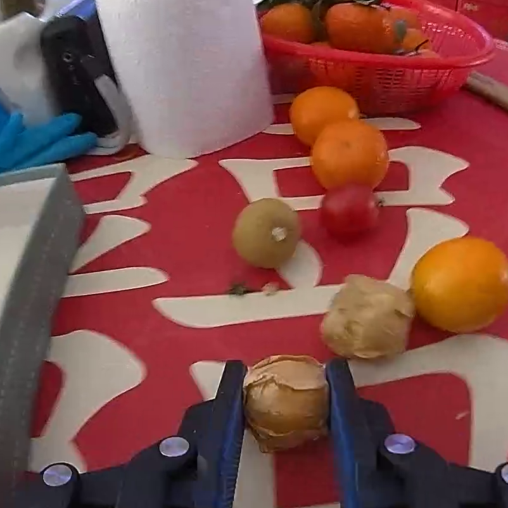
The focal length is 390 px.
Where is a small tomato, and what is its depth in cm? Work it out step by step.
Location: (349, 210)
Opposite edges: (320, 212), (378, 212)
Size in pixels = 378 − 320 = 58 px
Actual size ≈ 2.4 cm
Depth = focal length × actual size ÷ size in pixels = 390 × 2.4 ÷ 58 = 16.1 cm
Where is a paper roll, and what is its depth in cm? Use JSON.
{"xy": [186, 52], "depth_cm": 15.8}
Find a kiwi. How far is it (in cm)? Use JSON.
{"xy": [266, 232], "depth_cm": 14.0}
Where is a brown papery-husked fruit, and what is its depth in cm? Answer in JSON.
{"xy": [287, 406], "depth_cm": 10.3}
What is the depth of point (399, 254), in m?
0.16
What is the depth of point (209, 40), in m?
0.16
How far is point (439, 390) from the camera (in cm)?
12.3
